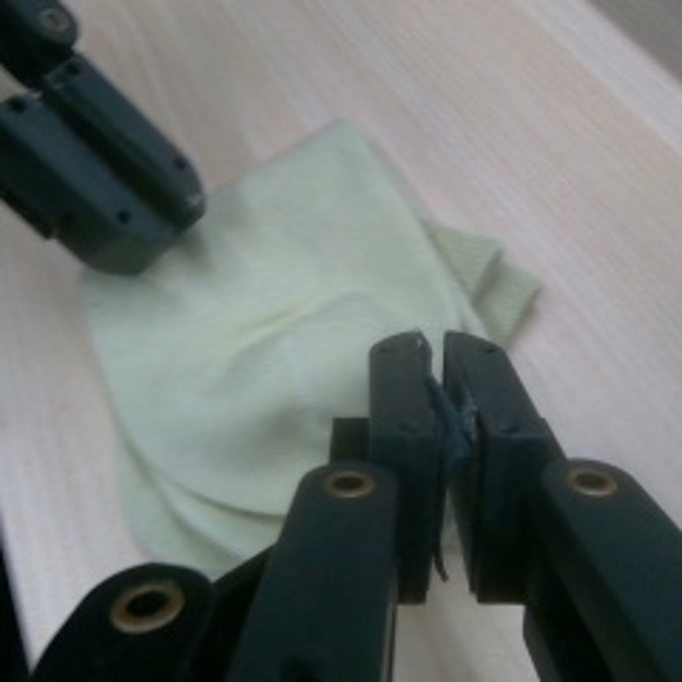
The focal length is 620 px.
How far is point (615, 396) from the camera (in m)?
0.138
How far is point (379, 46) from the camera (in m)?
0.196
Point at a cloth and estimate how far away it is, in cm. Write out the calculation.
Pixel: (311, 271)
Opposite edges: (120, 458), (412, 205)
Apparent size = √((412 - 120)² + (458 - 205)²) = 386 px
Actual size ≈ 9.2 cm
Depth = focal length · actual size / apparent size = 620 · 9.2 / 386 = 14.8 cm
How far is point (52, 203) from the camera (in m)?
0.127
